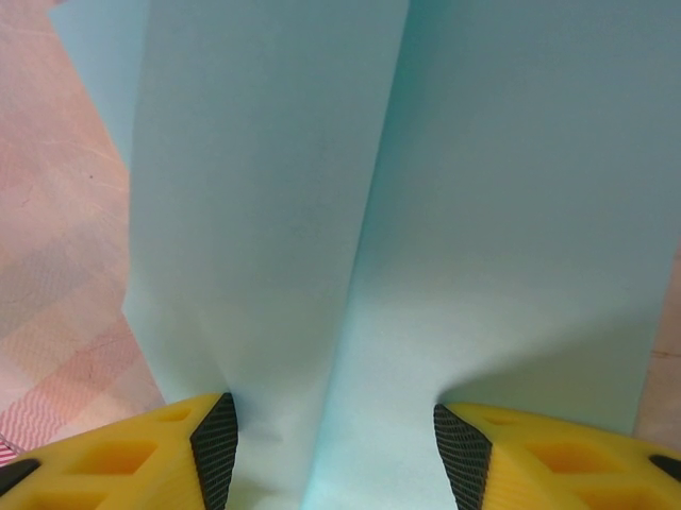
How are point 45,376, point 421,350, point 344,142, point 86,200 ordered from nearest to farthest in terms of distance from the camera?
point 344,142, point 421,350, point 86,200, point 45,376

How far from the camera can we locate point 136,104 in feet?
0.244

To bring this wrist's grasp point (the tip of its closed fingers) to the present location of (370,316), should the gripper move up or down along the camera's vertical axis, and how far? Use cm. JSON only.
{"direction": "up", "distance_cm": 2.4}

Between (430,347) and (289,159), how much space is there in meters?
0.043

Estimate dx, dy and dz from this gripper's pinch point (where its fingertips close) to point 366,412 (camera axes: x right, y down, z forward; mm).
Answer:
(6, 3, 9)

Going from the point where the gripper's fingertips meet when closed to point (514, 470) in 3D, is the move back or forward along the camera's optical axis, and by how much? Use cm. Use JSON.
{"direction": "back", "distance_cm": 3.2}

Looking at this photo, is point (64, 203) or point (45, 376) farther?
point (45, 376)

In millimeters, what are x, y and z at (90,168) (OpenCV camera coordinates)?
(-57, -21, 97)

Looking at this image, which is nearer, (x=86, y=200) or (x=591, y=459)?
(x=591, y=459)

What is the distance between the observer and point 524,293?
63 mm

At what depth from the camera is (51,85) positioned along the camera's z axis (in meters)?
0.086

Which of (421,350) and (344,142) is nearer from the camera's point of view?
(344,142)

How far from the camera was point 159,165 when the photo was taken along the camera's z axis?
0.251ft

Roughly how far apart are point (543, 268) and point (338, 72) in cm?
3.9

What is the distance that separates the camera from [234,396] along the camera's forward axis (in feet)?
0.317

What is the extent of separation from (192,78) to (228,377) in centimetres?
6.3

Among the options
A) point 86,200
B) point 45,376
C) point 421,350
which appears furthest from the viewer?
point 45,376

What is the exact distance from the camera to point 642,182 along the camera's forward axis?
0.047 meters

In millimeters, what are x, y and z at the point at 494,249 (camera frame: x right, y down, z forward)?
(23, -1, 61)

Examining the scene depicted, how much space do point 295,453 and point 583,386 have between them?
7.3 cm

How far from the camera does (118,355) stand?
0.163 m

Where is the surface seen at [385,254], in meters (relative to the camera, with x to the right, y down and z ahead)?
(0.008, 0.000, 0.070)

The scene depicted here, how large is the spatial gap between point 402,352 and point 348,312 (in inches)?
0.54

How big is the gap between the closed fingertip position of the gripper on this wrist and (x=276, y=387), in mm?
16

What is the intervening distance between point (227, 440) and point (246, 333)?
24mm

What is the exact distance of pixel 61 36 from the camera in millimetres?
77

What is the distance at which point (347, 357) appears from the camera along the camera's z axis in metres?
0.091
